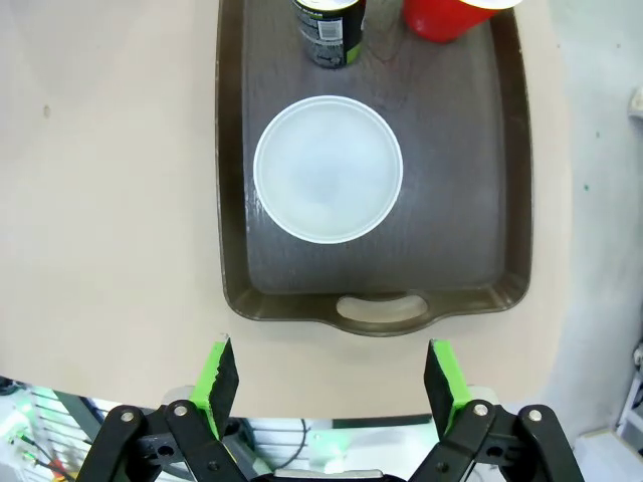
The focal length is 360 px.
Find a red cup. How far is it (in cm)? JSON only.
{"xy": [443, 18], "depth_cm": 24.2}
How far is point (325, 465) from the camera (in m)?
0.532
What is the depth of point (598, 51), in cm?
107.2
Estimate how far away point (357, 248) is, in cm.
33.5
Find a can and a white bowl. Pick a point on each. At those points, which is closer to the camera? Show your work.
Can: at (328, 30), depth ~ 22.3 cm
White bowl: at (328, 169), depth ~ 32.2 cm
Compare the depths: 22.3 < 32.2
Closer: can
